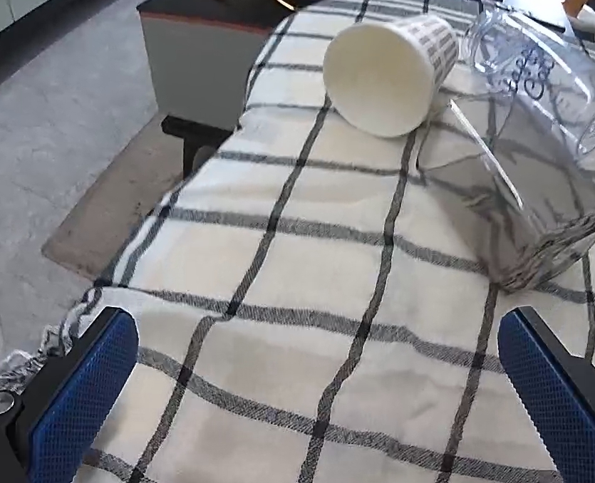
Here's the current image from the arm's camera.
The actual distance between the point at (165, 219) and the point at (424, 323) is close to 14cm.
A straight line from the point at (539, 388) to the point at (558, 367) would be 1cm long.
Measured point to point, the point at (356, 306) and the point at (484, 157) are 9cm apart.
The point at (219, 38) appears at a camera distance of 57cm.
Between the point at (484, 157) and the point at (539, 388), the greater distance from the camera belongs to the point at (484, 157).
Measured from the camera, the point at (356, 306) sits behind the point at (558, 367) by 12cm.
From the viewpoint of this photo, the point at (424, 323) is 20cm away.
